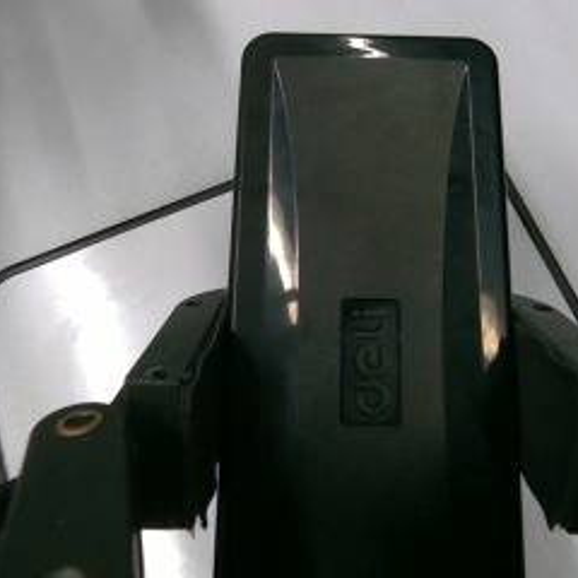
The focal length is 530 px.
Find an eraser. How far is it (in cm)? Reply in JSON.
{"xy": [364, 299], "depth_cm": 7.9}
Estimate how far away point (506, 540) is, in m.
0.073
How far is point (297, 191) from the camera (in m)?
0.081
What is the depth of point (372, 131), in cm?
8.3
